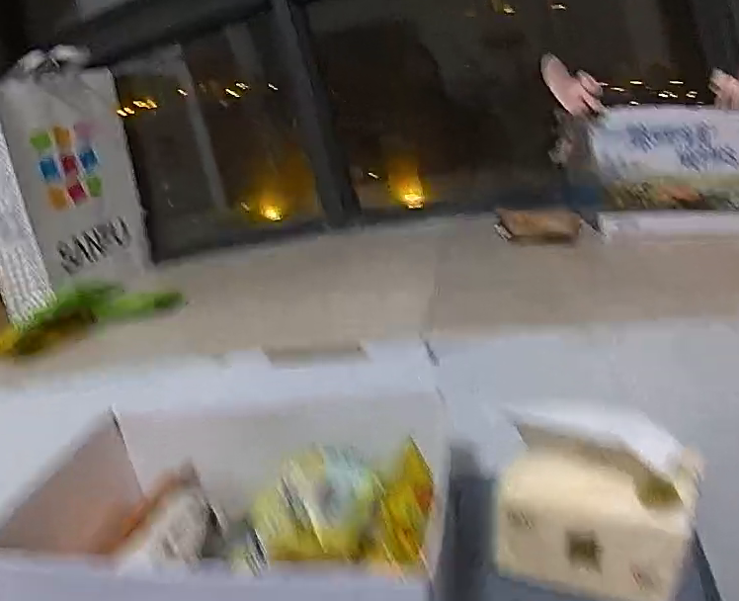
As far as I can tell, the spot at (646, 99) is 91 cm from the camera.
Measured from the camera, the farther of the spot at (179, 270) and the cream tissue box located at (594, 535) is the spot at (179, 270).
The distance separating the spot at (236, 113) and the cream tissue box located at (594, 535) is roughly 92 cm.
The segment joining the spot at (378, 153) and the spot at (234, 459) has a length of 68 cm.
The spot at (378, 153) has a depth from the camera of 102 cm.
In camera coordinates, the spot at (589, 563) has a depth of 35 cm.
